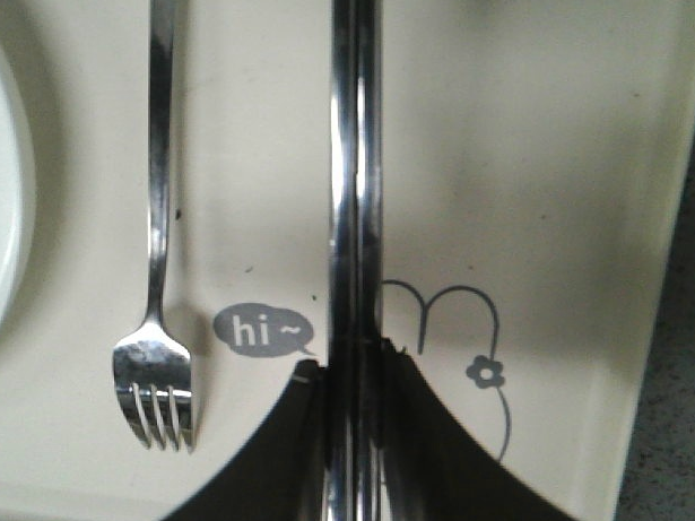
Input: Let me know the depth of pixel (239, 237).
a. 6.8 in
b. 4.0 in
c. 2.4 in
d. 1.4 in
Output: a.
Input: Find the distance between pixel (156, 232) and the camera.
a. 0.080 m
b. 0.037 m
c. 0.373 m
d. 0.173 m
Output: d.
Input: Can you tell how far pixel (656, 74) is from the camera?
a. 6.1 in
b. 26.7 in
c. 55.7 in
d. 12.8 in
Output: a.
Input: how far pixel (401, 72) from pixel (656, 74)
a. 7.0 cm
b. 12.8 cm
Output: a.
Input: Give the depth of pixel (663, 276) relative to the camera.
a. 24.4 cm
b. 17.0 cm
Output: b.
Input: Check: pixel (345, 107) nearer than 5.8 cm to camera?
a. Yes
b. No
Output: b.
